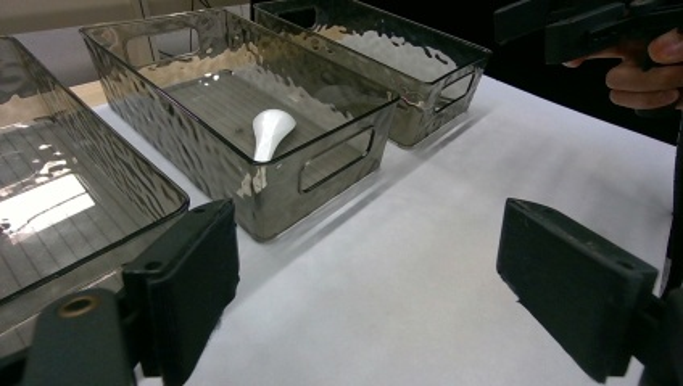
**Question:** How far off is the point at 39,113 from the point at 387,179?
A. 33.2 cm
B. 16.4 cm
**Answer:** A.

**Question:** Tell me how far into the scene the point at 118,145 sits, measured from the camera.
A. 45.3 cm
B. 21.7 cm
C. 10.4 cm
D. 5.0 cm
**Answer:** B.

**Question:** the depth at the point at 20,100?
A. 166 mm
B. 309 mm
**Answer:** B.

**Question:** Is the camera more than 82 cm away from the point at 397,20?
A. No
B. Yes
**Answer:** A.

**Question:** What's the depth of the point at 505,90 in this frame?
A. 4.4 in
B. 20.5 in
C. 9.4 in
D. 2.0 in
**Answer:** B.

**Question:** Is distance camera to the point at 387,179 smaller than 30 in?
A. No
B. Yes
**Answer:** B.

